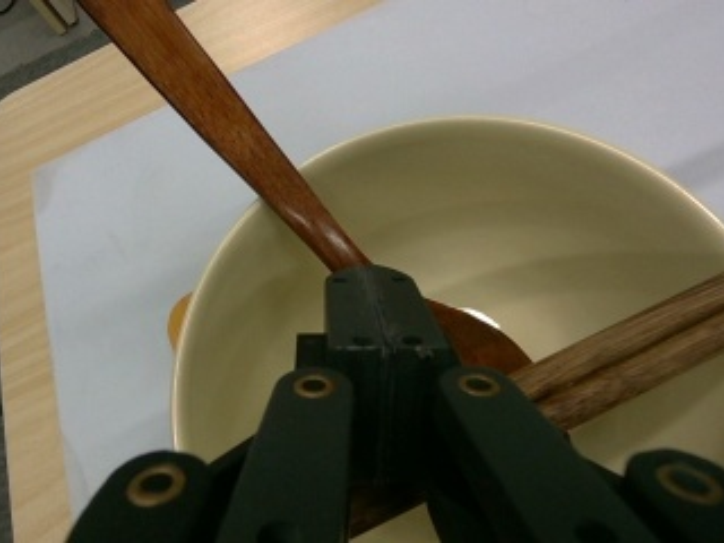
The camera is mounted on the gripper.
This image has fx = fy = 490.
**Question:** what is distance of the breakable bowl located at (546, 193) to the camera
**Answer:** 12.7 cm

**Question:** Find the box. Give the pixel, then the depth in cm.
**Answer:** box not found

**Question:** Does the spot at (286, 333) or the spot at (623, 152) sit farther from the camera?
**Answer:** the spot at (286, 333)

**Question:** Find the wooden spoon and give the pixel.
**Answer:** (220, 111)

